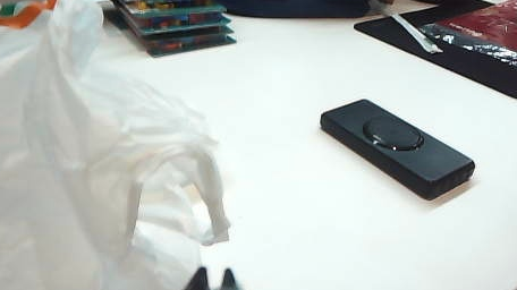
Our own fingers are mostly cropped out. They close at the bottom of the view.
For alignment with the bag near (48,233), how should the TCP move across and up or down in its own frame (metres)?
left 0.10 metres and down 0.12 metres
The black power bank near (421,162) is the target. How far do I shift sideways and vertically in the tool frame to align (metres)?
right 0.15 metres and down 0.21 metres
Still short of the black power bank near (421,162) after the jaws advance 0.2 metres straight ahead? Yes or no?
yes
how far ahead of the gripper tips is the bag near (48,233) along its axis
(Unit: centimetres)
13 centimetres
